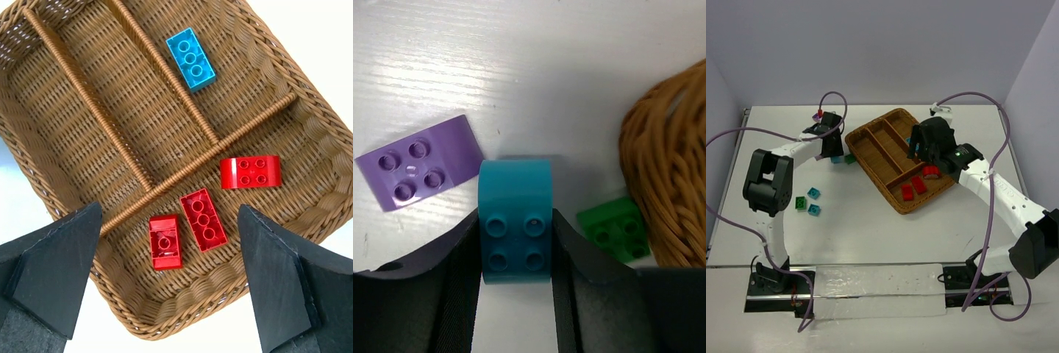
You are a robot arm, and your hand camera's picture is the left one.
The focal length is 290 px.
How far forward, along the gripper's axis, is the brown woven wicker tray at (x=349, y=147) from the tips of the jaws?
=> 11.2 cm
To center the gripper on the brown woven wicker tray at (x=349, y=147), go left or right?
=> right
